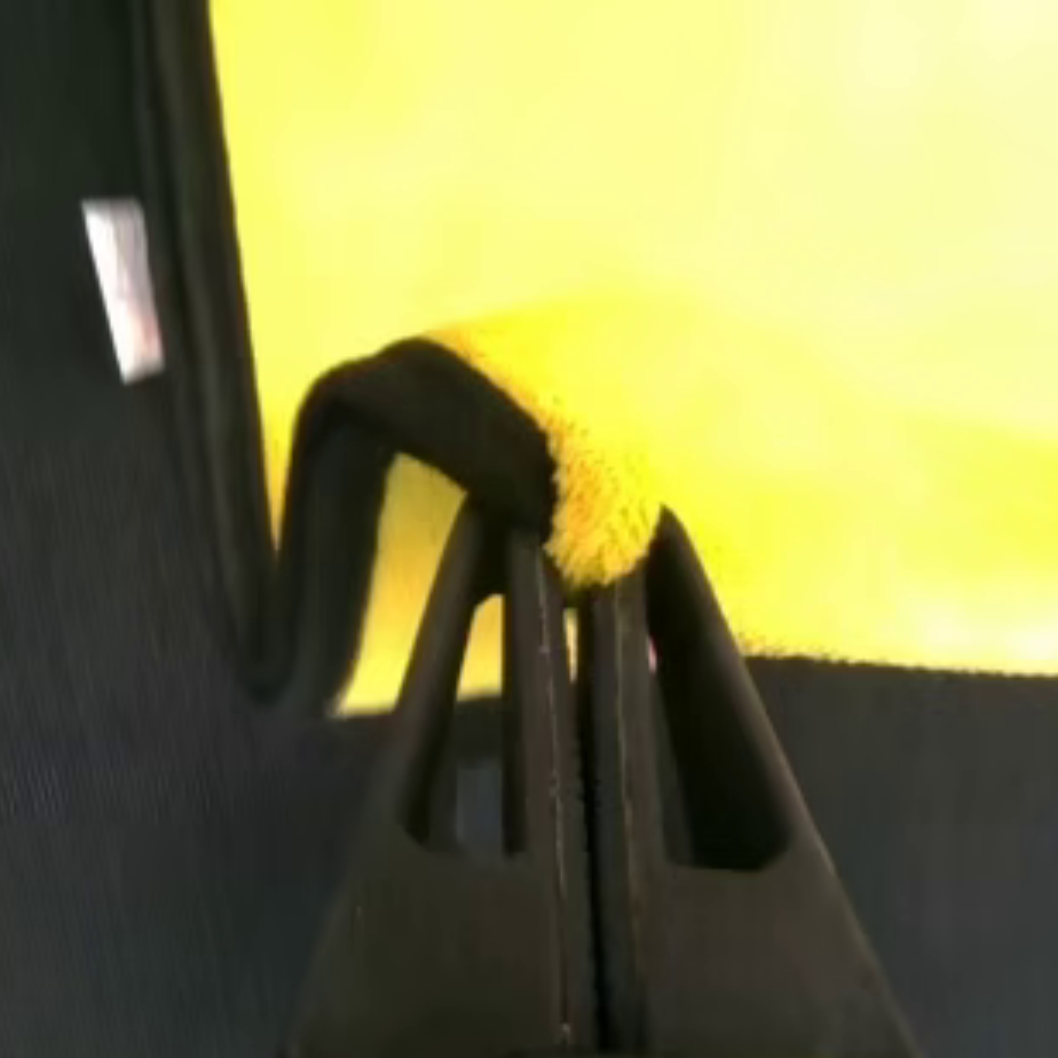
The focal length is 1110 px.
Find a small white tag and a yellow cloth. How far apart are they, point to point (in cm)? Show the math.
Small white tag: pixel (108, 211), depth ≈ 17.6 cm
Yellow cloth: pixel (949, 286), depth ≈ 23.4 cm
Difference across the image ≈ 16.1 cm
Depth difference = 23.4 - 17.6 = 5.8 cm
Distance = √(difference across the image² + depth difference²) = √(16.1² + 5.8²) = 17.1 cm
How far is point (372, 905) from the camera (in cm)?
8.3
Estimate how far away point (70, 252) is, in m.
0.17
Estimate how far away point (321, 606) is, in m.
0.18
